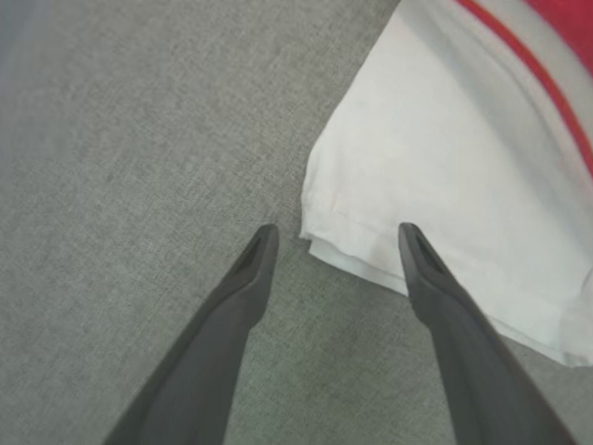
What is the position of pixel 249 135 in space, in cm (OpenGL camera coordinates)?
(-1.9, 3.7, -12.7)

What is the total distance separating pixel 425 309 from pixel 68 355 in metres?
0.154

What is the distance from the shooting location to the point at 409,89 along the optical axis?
11.7 cm

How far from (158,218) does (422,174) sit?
0.370ft

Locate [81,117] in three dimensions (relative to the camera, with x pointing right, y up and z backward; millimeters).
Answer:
(-97, 48, -141)

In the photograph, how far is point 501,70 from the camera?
4.25 inches

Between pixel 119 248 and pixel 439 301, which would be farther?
pixel 119 248

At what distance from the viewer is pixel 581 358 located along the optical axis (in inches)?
4.57

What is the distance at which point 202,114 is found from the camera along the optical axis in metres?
0.130

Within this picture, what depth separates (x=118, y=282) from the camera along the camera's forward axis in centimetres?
13.8

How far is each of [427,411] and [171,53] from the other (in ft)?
0.622

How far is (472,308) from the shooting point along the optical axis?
0.223 ft

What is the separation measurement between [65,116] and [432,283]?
0.170 meters

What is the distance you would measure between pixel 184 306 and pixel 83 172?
7.5 centimetres

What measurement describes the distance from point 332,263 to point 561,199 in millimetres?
98

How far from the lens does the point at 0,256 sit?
0.149 meters

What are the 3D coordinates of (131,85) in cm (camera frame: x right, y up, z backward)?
(-7.3, 6.1, -13.7)

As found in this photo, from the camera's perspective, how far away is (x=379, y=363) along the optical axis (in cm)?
12.4

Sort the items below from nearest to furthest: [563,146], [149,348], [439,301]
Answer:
[439,301], [563,146], [149,348]

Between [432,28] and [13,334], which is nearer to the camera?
[432,28]

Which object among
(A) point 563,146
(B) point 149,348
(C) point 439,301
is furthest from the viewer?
(B) point 149,348

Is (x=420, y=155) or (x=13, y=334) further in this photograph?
(x=13, y=334)

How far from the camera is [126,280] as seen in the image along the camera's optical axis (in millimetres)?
137
